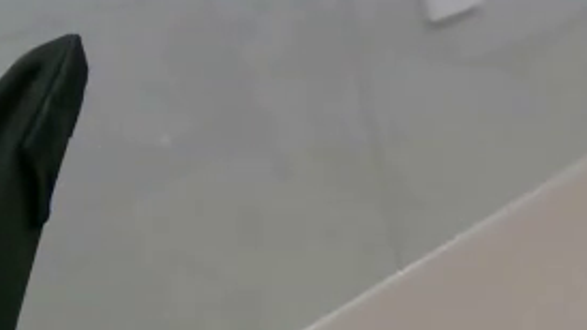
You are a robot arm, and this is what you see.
The photo places point x=296, y=189 at a depth of 77.3 centimeters.
By my estimate, point x=352, y=76 is 78.8 centimeters from the camera.
The camera sees point x=478, y=316 at a depth of 77.7 centimeters.
In camera coordinates, point x=380, y=178 has a depth of 83.6 centimeters.
In camera coordinates, point x=247, y=18 has a depth of 70.5 centimeters.
Point x=416, y=127 is at a depth of 85.4 centimeters.
The direct distance between point x=478, y=316 and point x=296, y=189 works out to 24.1 centimeters.
